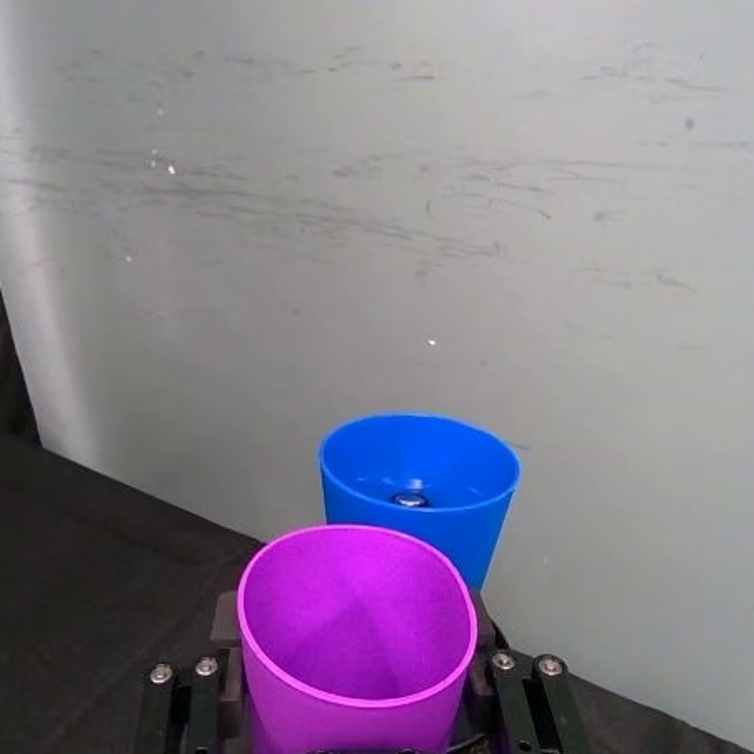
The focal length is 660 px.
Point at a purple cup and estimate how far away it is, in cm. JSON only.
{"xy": [356, 613], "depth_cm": 15.4}
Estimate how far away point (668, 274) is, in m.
0.514
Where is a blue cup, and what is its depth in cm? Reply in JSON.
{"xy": [429, 476], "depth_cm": 23.6}
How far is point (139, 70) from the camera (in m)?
0.705
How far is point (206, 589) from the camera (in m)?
0.403
